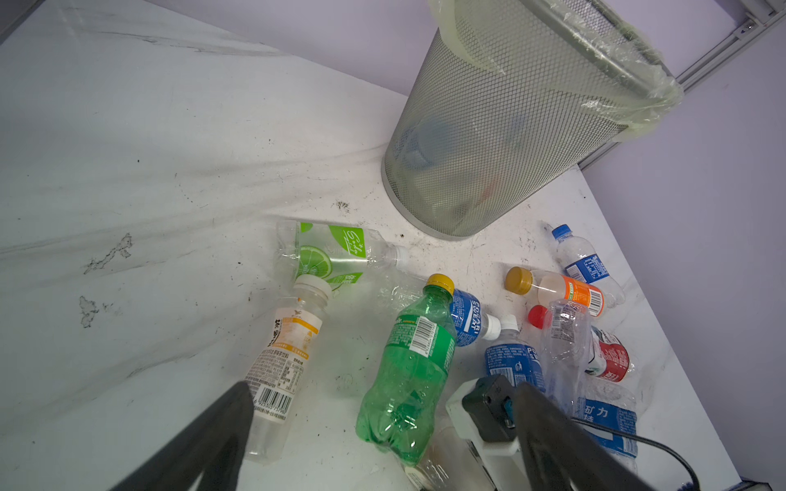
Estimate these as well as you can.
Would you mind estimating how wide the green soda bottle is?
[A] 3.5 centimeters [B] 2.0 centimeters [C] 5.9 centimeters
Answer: C
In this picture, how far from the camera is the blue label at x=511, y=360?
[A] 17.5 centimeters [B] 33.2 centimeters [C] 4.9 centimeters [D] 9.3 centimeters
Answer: B
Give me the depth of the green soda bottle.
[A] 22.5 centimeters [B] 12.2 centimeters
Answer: A
